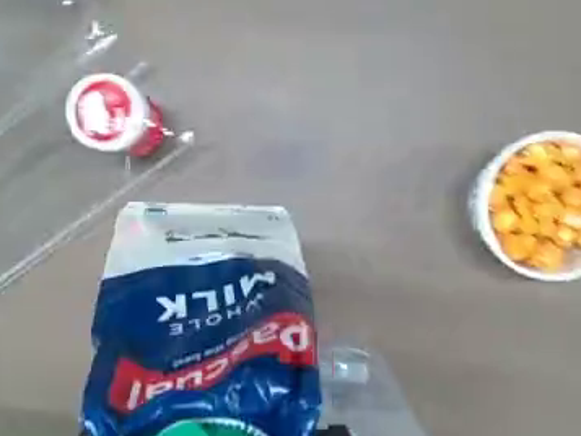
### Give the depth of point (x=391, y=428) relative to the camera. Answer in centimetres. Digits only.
39.3

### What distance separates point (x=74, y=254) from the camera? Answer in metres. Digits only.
0.570

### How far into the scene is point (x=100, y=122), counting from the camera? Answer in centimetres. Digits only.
45.3

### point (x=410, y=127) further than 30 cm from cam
Yes.

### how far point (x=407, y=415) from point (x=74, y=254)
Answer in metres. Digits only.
0.329

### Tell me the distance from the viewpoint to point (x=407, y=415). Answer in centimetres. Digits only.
43.7

